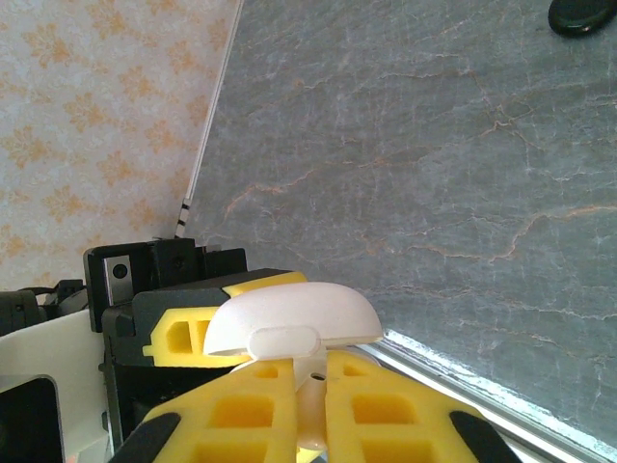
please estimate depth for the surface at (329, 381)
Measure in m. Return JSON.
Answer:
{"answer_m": 0.075}
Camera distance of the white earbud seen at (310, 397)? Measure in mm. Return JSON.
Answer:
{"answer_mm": 86}
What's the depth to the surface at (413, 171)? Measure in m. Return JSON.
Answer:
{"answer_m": 0.398}
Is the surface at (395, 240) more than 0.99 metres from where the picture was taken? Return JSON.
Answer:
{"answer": false}
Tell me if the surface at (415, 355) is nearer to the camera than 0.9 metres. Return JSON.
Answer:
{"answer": true}
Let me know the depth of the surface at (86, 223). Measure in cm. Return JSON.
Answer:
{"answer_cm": 60.6}
